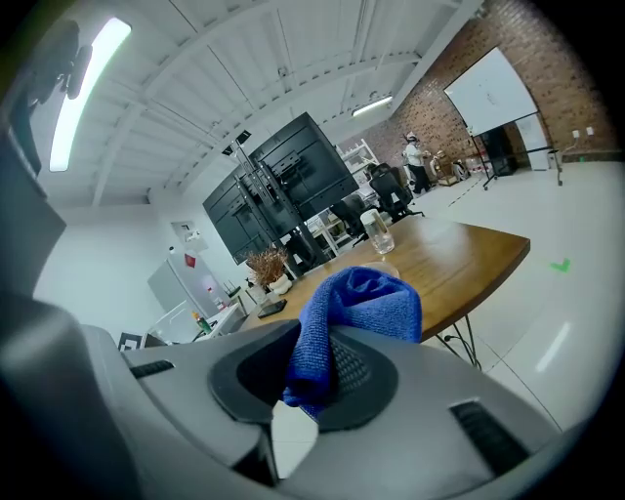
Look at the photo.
Depth comparison of the spot at (287, 306) and the spot at (438, 257): the farther is the spot at (287, 306).
Of the spot at (435, 293) and the spot at (199, 201), the more distant from the viewpoint is the spot at (199, 201).
Depth-wise, of the spot at (185, 154) and the spot at (295, 343), the nearer is the spot at (295, 343).
The distance from the camera to the spot at (311, 187) is 97 cm.
The estimated distance from the spot at (199, 201) to the spot at (435, 293) is 364 cm.
